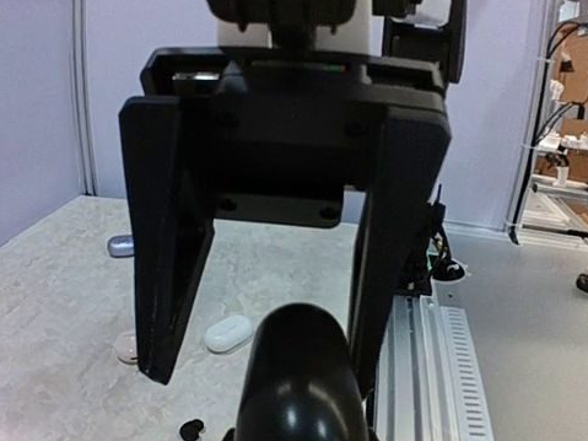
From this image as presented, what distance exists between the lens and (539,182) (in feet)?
3.763

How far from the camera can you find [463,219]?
0.860 meters

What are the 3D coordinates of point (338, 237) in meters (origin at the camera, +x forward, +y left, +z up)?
(0.792, -0.084, -0.033)

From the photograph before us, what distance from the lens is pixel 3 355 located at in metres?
0.430

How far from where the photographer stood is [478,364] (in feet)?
1.550

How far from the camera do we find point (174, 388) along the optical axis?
0.425 m

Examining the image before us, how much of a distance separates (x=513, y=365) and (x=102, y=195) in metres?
0.996

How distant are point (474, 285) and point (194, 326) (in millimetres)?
448

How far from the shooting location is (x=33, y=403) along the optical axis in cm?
37.2

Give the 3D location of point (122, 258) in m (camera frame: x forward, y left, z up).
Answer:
(0.679, 0.296, -0.064)

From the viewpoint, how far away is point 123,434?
0.358 m

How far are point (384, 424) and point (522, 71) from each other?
0.706m

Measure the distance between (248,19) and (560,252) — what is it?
35.21 inches

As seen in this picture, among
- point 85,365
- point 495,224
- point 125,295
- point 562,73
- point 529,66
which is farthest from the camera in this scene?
point 562,73

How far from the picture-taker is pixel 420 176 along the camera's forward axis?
107mm

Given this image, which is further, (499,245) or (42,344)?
(499,245)

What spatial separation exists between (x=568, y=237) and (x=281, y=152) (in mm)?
952

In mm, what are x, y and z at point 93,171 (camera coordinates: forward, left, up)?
(996, 518, 129)

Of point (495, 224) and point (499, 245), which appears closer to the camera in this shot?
point (499, 245)

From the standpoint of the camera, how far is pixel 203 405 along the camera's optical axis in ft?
1.329

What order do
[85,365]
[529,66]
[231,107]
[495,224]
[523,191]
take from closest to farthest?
[231,107]
[85,365]
[529,66]
[523,191]
[495,224]

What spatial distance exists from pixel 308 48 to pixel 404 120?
0.050 m

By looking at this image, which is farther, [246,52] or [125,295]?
[125,295]
